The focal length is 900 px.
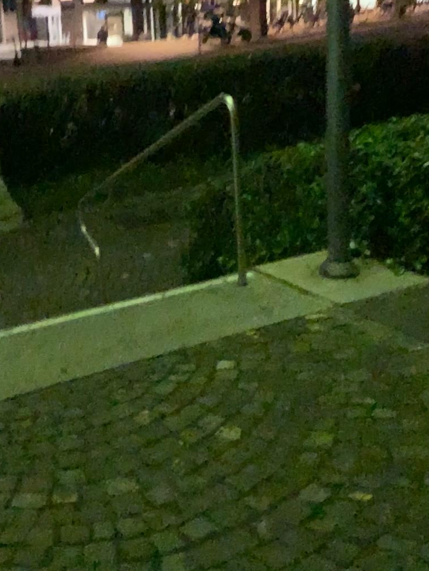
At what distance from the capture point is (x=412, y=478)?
276cm

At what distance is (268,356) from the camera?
3.69 meters

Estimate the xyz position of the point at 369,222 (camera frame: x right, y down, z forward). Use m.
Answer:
(0.85, -0.35, 4.99)

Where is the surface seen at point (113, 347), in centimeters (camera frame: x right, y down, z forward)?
(-43, 27, 382)

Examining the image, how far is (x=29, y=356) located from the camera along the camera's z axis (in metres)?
3.76

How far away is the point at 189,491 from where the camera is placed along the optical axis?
2729 millimetres

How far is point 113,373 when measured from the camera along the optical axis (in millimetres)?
3596

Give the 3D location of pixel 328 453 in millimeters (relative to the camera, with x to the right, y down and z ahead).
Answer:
(353, 523, 2917)

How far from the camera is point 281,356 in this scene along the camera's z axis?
368 centimetres

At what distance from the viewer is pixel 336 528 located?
8.30 ft

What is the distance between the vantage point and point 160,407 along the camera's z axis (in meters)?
3.29

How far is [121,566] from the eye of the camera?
239 centimetres
